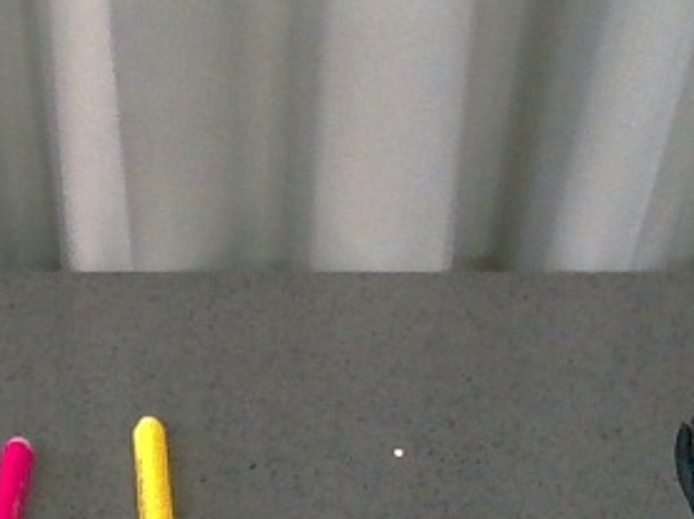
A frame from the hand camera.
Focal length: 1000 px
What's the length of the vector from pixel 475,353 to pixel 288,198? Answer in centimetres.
~16.6cm

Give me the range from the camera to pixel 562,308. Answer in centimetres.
~64.7cm

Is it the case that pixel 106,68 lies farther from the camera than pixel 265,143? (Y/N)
N

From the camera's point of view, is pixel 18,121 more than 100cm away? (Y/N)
N

